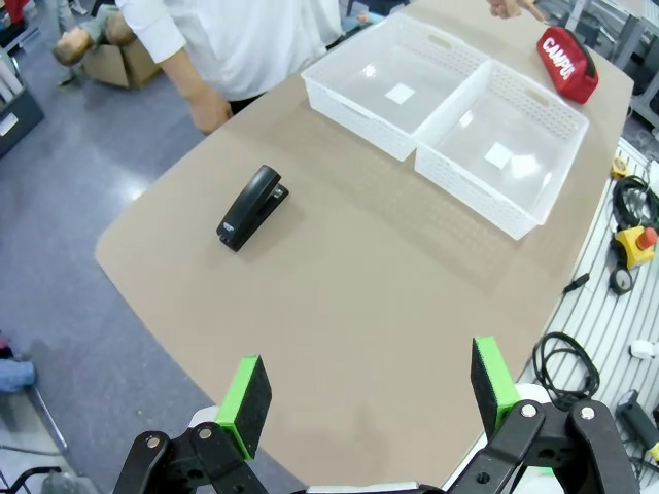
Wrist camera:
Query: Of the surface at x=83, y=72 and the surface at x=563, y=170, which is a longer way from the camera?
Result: The surface at x=83, y=72
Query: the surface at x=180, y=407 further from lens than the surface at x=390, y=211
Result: Yes
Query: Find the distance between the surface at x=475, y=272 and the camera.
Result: About 0.493 m
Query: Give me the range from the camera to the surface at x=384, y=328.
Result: About 0.463 m
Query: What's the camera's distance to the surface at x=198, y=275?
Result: About 0.494 m
